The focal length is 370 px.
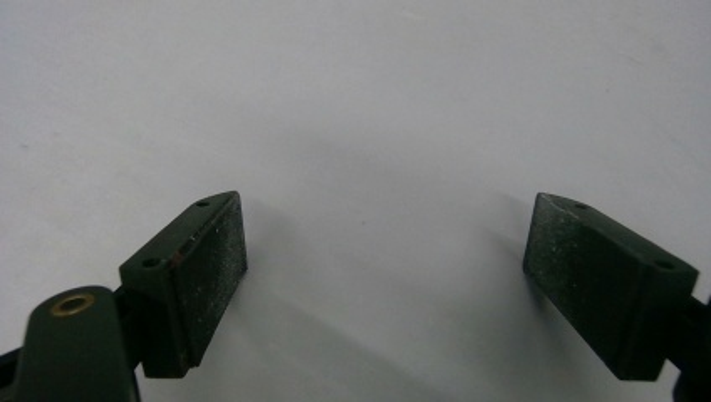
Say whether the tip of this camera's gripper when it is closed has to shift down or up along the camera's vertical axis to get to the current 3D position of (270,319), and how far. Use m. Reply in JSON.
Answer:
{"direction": "down", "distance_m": 0.025}

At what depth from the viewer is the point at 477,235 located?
0.361 ft

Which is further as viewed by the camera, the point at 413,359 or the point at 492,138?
the point at 492,138

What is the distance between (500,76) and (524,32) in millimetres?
28

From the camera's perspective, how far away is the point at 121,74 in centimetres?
13.4

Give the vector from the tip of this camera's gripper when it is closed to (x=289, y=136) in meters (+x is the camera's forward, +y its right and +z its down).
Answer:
(0.011, -0.031, -0.028)

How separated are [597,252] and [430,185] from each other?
0.054m

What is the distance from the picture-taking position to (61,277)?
101mm

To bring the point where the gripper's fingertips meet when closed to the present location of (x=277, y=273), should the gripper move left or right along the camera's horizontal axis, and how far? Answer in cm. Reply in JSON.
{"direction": "left", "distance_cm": 3.1}

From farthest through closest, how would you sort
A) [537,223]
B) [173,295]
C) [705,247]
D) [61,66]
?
1. [61,66]
2. [705,247]
3. [537,223]
4. [173,295]

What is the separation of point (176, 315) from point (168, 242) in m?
0.013

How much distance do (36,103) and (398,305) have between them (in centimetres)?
14.1

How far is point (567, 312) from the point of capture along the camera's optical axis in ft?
0.258

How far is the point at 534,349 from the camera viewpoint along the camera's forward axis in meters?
0.097

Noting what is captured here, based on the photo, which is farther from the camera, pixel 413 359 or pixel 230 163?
pixel 230 163

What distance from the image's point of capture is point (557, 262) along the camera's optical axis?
0.082m

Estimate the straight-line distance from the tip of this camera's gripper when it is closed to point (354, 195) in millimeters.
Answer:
12

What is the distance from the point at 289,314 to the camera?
9.9 cm

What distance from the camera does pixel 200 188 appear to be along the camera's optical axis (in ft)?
0.376

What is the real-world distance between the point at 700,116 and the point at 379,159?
0.119 m

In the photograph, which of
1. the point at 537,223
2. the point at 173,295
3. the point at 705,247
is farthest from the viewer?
the point at 705,247

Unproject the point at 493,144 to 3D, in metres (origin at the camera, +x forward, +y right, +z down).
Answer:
(0.124, 0.047, -0.019)

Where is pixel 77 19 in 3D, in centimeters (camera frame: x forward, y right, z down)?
(14.6, -11.2, -7.3)

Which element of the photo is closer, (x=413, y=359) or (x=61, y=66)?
(x=413, y=359)

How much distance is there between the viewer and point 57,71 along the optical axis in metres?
0.133

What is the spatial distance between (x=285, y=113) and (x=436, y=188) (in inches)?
2.28

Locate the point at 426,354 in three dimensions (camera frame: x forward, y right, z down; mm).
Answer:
(96, 19, 40)
